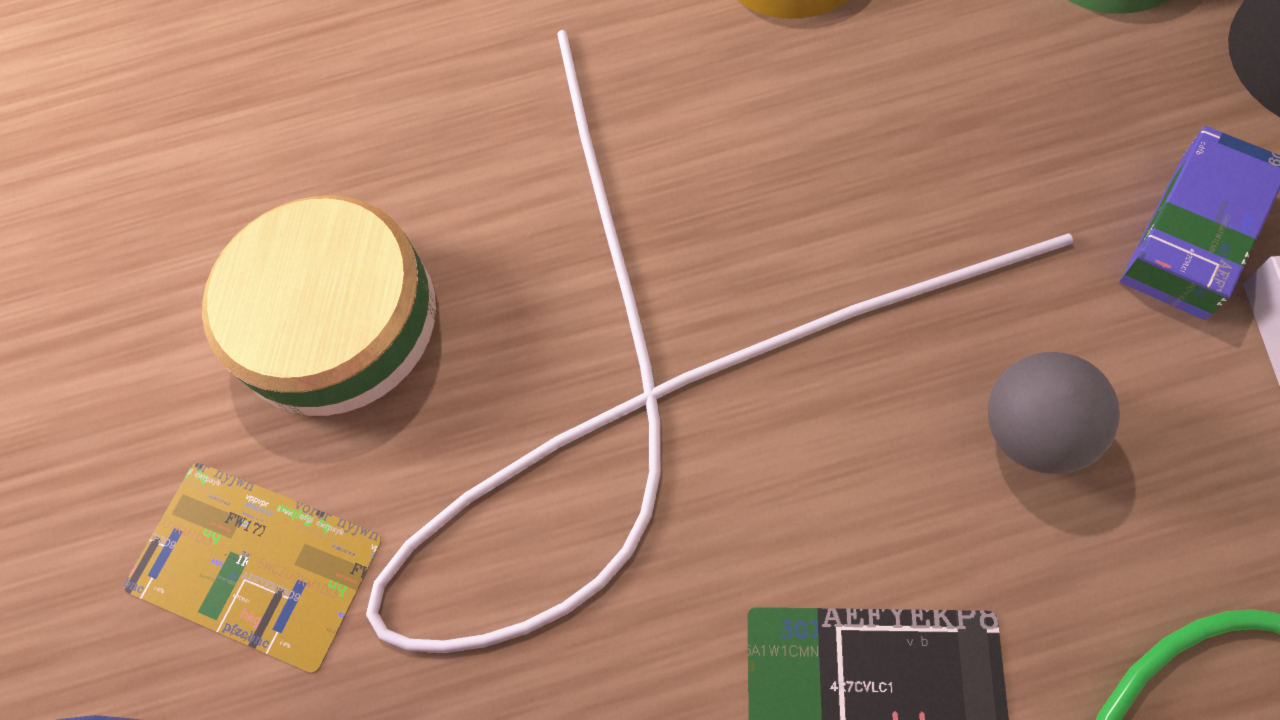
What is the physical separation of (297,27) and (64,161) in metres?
0.124

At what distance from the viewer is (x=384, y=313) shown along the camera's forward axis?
0.373 meters

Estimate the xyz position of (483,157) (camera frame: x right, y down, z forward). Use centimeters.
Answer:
(-6.9, -8.9, 44.0)

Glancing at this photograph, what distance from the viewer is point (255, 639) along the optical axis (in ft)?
1.193

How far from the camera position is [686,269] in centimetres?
40.9

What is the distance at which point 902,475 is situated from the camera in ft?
1.204

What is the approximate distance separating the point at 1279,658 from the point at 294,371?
1.165 feet

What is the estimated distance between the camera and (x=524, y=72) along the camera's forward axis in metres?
0.456

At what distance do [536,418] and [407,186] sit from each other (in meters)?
0.126

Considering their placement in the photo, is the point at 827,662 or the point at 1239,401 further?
the point at 1239,401

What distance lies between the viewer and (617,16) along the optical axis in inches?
18.27

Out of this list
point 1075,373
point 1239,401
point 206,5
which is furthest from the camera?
point 206,5

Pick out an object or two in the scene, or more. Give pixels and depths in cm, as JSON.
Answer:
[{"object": "can", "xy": [320, 306], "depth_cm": 37.7}, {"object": "ball", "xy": [1053, 413], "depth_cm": 32.9}]

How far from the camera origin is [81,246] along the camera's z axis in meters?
0.440

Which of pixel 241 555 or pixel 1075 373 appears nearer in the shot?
pixel 1075 373

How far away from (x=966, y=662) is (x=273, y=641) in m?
0.246

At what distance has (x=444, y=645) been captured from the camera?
1.159 ft

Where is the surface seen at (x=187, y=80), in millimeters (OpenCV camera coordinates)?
(-215, -133, 472)
